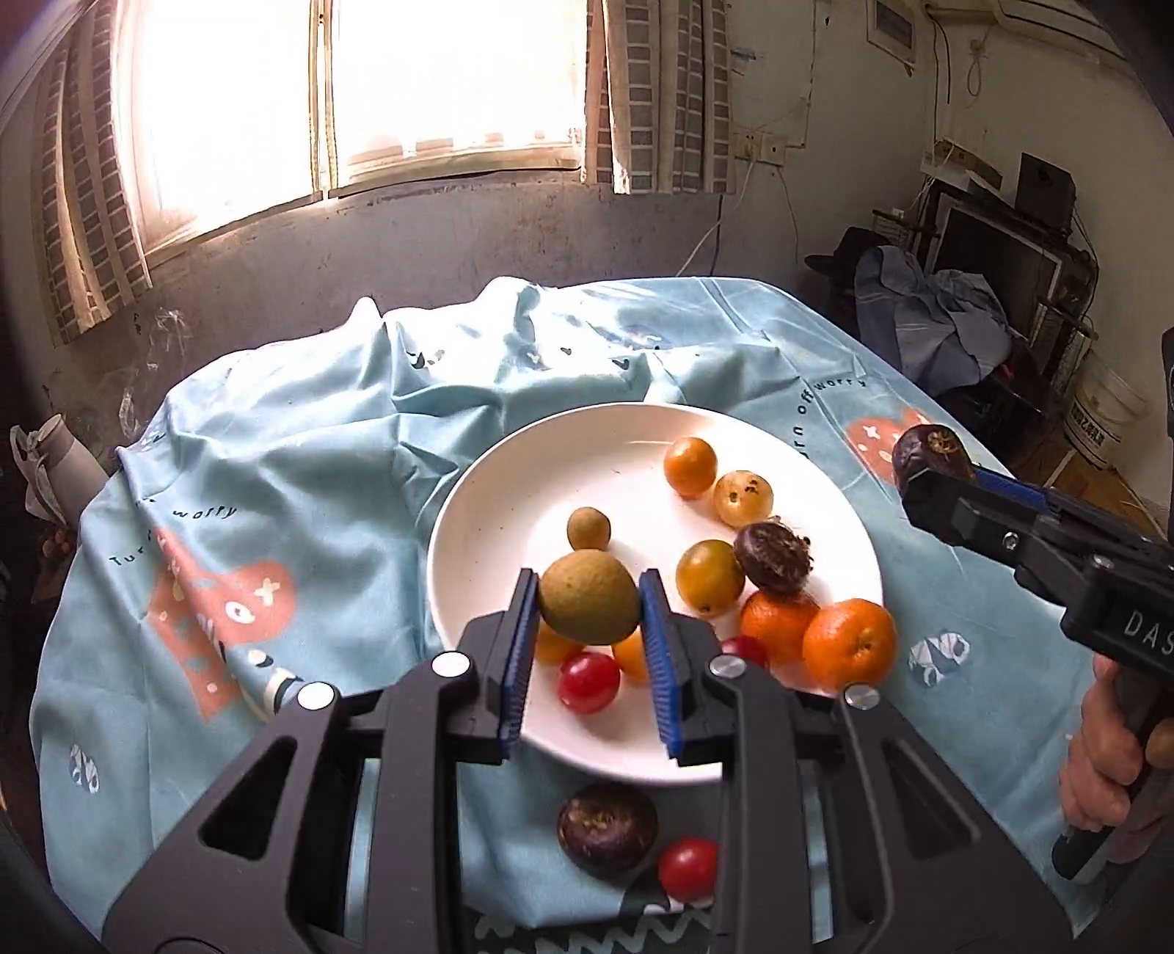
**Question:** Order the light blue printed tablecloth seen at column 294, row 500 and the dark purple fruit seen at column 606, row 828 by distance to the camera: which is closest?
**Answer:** The dark purple fruit.

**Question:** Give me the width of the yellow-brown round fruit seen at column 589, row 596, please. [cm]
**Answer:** 2.6 centimetres.

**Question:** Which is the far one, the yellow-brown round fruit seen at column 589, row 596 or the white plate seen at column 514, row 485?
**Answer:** The white plate.

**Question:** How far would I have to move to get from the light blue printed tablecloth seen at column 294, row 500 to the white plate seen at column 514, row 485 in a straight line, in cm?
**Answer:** 14.9 centimetres.

